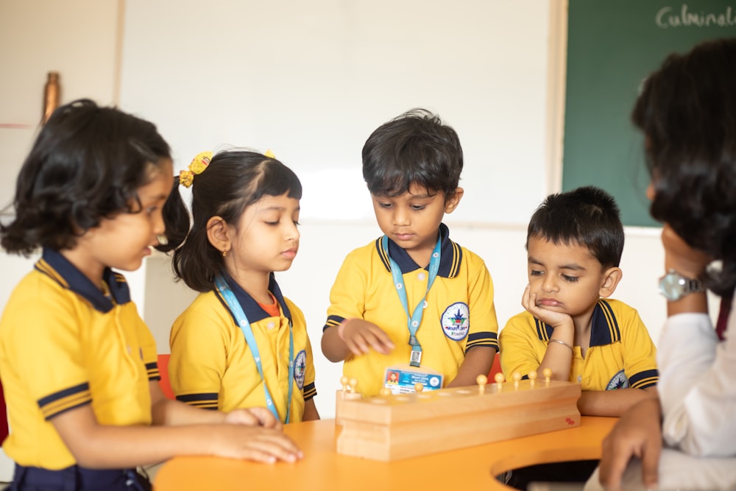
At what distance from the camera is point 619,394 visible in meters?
1.80

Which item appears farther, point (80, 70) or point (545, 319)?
point (80, 70)

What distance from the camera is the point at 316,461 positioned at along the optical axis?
1.24 meters

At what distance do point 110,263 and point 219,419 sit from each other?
385 millimetres

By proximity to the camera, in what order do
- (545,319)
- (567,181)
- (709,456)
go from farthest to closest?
1. (567,181)
2. (545,319)
3. (709,456)

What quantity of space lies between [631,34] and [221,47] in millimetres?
2126

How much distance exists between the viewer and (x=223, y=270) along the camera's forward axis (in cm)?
202

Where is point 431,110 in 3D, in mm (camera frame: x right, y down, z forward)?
(328, -697, 3893)

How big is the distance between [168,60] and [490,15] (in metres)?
1.73

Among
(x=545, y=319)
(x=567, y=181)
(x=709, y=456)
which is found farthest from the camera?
(x=567, y=181)

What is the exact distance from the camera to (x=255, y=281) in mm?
2045

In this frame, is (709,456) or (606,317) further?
(606,317)

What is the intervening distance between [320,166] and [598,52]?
5.02 ft

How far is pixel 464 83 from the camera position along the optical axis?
3.91m

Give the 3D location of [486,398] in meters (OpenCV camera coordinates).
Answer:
(0.22, 0.28, 1.40)

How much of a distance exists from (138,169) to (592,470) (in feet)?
4.41

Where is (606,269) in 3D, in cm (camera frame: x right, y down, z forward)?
(68, 7, 217)

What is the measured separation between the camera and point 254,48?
404 cm

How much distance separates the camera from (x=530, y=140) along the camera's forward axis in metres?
3.85

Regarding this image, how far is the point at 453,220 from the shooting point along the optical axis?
3.87m

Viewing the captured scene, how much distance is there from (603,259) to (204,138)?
8.25ft

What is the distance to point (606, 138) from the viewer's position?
3.83m

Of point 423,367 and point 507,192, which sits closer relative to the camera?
point 423,367
